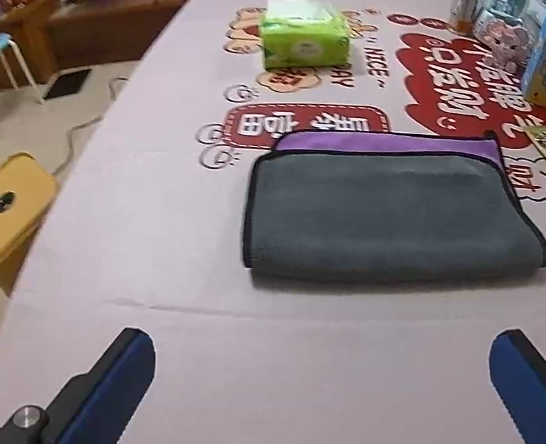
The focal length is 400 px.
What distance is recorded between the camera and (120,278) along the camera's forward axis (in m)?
0.374

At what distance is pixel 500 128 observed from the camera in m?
0.491

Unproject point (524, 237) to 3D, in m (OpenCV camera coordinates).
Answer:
(0.249, 0.016, 0.343)

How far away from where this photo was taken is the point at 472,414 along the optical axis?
270mm

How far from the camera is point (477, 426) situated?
26.4 cm

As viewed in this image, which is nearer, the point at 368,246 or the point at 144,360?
the point at 144,360

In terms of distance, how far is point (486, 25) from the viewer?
23.80 inches

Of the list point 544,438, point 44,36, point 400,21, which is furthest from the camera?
point 44,36

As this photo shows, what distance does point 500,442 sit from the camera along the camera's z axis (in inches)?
9.89

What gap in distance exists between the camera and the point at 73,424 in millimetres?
70

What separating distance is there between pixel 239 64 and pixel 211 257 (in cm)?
36.7

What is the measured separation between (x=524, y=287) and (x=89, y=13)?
93.60 inches

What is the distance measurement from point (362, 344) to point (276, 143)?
0.257 meters

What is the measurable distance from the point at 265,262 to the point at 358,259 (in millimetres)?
81

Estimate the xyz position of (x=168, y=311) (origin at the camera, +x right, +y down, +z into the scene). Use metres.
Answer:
(-0.096, 0.081, 0.350)

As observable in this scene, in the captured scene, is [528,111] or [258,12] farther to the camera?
[258,12]

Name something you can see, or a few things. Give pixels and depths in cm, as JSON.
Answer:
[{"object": "green tissue pack", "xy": [302, 41], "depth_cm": 55.4}]

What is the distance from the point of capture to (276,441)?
0.275 metres
